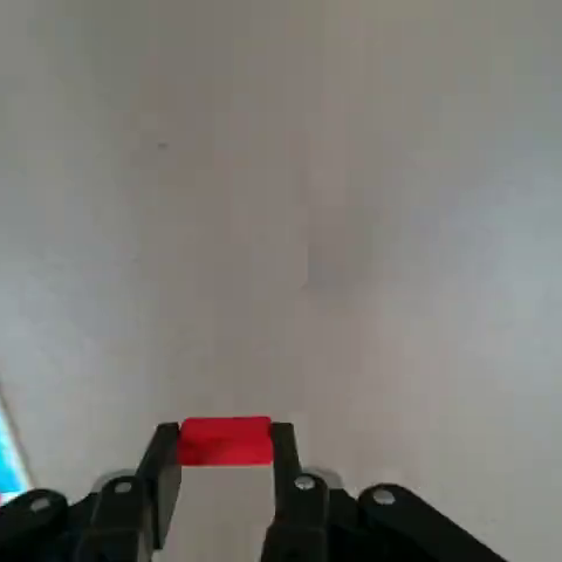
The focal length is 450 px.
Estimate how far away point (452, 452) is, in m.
0.26
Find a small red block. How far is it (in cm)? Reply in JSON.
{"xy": [211, 441], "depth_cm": 14.7}
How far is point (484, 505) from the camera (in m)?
0.27
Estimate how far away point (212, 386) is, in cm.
25.5
